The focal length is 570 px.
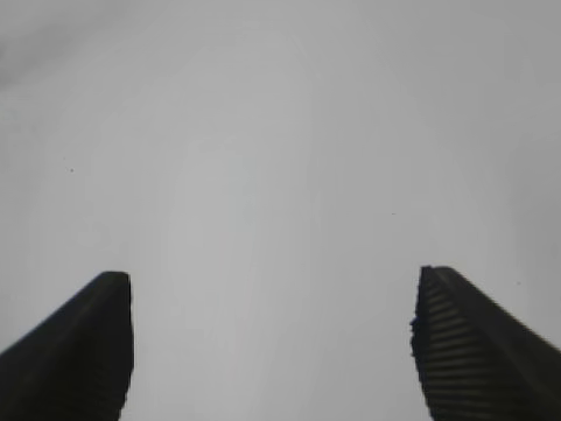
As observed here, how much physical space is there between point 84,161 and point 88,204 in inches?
1.64

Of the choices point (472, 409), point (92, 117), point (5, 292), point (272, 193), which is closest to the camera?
point (472, 409)

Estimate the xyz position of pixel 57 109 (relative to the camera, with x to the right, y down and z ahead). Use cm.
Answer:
(-18.5, -8.4, 47.5)

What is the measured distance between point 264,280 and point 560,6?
0.42m

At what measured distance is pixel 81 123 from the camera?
467 mm

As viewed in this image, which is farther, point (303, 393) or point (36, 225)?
point (36, 225)

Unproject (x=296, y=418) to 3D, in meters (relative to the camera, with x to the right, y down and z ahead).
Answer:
(0.010, 0.122, 0.341)

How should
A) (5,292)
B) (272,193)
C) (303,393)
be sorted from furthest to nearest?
(272,193) > (5,292) > (303,393)

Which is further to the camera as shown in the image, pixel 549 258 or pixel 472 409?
pixel 549 258

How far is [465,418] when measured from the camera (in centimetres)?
9.7

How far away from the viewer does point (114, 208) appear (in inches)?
16.55

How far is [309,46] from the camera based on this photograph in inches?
20.64

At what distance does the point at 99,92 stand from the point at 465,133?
1.011ft

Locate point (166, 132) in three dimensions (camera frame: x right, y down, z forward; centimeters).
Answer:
(-9.3, -6.3, 46.2)

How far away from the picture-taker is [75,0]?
21.95 inches

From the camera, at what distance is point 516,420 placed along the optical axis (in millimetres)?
78

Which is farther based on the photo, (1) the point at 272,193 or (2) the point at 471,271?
(1) the point at 272,193

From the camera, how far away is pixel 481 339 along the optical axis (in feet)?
0.29

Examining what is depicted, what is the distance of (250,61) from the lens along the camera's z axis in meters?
0.51

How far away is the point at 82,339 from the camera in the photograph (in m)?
0.09

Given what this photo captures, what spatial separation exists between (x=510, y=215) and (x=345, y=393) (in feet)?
0.60

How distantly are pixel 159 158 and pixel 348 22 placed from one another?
0.765 feet

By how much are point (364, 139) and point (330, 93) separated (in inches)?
2.25
